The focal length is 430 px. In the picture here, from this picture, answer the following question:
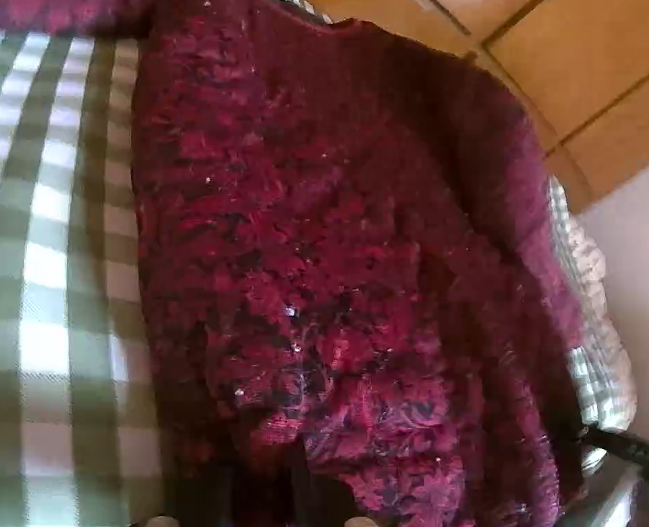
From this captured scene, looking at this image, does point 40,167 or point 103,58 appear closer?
point 40,167

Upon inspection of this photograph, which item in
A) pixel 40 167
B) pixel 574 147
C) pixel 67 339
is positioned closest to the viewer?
pixel 67 339

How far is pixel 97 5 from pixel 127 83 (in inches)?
2.74

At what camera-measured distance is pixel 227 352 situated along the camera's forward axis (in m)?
0.121

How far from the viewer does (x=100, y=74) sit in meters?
0.192

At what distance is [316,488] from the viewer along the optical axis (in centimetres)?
8.6

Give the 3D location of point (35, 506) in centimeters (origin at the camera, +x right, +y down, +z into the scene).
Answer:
(-7.3, 6.0, 7.6)

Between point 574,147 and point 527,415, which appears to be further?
point 574,147

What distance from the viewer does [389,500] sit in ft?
0.449

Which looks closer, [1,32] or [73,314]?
[73,314]

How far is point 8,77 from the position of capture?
0.495 ft

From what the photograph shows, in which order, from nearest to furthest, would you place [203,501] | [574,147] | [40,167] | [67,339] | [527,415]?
[203,501] < [67,339] < [40,167] < [527,415] < [574,147]

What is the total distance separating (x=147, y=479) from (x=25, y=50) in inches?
8.84

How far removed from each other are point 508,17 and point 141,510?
2.531 ft

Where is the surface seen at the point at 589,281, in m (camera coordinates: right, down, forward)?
(0.601, 0.012, 0.826)

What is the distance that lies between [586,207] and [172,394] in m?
1.321

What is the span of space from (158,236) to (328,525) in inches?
4.34

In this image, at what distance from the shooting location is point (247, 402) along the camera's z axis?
11.4cm

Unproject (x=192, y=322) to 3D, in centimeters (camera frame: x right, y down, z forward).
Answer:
(-4.1, 1.8, 12.6)

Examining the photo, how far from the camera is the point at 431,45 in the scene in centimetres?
61.6

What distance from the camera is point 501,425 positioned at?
0.188 m

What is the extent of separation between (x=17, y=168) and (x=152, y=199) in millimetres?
57

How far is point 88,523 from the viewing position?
83 mm
